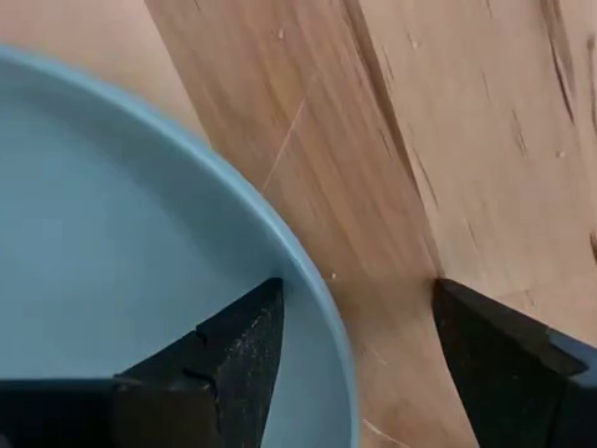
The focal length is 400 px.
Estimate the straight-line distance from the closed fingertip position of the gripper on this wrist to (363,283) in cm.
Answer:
0.4

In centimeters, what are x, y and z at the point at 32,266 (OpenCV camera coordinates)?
(-7.6, 1.2, 12.1)

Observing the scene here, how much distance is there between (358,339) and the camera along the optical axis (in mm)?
118

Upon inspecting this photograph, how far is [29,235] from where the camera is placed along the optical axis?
0.118 m

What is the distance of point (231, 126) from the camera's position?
3.99 inches

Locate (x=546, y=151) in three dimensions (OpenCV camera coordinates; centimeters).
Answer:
(5.8, -1.7, 9.0)

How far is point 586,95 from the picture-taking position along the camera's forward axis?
8.5 centimetres

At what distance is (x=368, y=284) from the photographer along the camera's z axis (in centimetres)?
11.1

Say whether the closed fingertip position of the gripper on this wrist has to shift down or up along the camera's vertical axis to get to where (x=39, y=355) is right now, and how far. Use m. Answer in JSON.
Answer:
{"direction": "down", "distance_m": 0.022}

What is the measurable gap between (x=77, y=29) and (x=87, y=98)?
0.017 metres

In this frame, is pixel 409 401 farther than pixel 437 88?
Yes

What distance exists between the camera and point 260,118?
9.9 cm

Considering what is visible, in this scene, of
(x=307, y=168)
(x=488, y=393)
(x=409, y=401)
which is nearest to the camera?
(x=488, y=393)

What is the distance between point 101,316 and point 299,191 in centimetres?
7.2

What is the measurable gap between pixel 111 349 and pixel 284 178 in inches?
3.04

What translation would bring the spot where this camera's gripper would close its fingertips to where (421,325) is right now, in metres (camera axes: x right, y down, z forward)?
(0.016, 0.010, 0.005)

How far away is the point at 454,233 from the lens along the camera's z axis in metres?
0.101

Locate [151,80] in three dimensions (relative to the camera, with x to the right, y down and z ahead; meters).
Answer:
(-0.036, -0.035, 0.101)

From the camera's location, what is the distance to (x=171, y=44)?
0.097 m

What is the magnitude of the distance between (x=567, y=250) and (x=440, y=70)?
56mm

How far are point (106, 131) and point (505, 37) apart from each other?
0.311 ft

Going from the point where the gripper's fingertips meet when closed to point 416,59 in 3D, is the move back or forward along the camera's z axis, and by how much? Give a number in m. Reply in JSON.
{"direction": "back", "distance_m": 0.020}

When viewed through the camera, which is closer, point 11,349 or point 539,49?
point 539,49

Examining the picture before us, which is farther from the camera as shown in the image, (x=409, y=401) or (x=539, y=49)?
(x=409, y=401)

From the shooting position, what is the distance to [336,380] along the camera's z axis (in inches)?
4.39

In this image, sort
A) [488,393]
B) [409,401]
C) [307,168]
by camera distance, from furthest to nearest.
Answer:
[409,401], [307,168], [488,393]

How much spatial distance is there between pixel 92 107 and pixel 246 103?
0.037 meters
